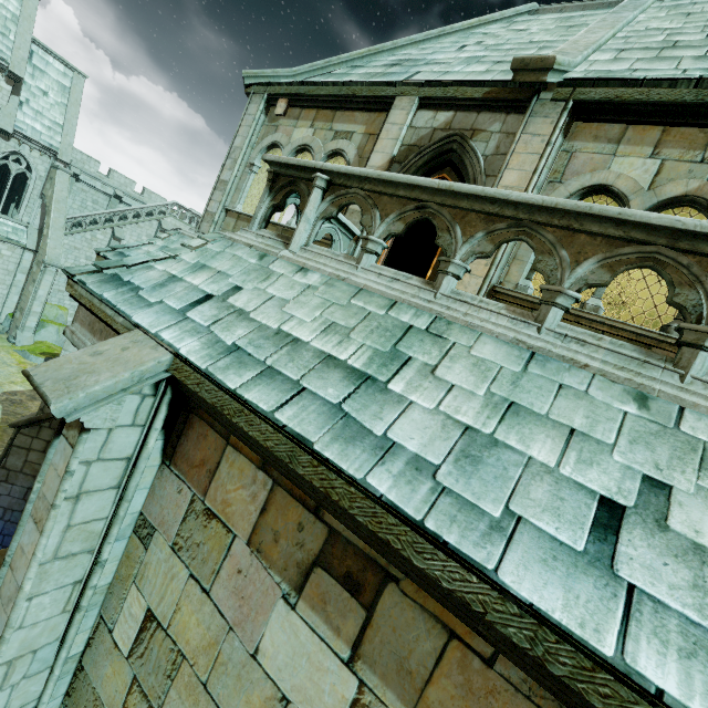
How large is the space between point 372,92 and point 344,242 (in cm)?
321

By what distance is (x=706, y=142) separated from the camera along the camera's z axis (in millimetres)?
4562

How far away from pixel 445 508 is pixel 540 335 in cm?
176

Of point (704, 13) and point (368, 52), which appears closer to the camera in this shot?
point (704, 13)

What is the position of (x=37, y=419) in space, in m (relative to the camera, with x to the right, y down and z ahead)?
(-8.11, 1.69, 9.06)

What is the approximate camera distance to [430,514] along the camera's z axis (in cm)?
204

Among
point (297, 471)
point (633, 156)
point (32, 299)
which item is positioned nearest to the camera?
point (297, 471)

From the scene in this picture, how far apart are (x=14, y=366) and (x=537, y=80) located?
27.0 m

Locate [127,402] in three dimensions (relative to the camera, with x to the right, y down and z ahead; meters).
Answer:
(-2.12, 0.45, 3.32)

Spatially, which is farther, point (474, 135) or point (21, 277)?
point (21, 277)

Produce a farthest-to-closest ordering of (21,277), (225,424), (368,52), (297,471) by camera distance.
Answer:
(21,277) > (368,52) > (225,424) > (297,471)

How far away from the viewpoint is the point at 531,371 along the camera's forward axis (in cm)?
272

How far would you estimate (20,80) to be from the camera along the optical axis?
21625 millimetres

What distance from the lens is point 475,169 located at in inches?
233

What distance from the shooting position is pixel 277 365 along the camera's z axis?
3.07 m

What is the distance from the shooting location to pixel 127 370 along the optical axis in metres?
3.14

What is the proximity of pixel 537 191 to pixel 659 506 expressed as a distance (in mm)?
4936

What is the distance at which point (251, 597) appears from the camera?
294 centimetres

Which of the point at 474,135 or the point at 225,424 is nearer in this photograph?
the point at 225,424

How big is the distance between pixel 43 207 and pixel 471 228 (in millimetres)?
32578

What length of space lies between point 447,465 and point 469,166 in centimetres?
551

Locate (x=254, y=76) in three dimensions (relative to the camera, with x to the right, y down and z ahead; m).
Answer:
(-2.49, -6.96, 8.89)

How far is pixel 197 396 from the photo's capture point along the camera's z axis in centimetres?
326
